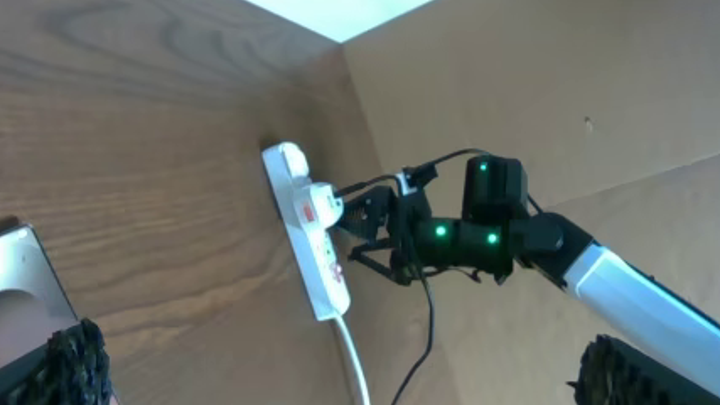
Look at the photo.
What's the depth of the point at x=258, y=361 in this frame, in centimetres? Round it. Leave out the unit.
51
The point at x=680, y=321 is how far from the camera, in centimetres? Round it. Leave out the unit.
49
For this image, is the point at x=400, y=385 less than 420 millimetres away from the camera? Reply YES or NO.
NO.
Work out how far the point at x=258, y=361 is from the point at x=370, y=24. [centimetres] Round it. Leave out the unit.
70
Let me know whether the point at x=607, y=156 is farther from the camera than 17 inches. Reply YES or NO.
YES.
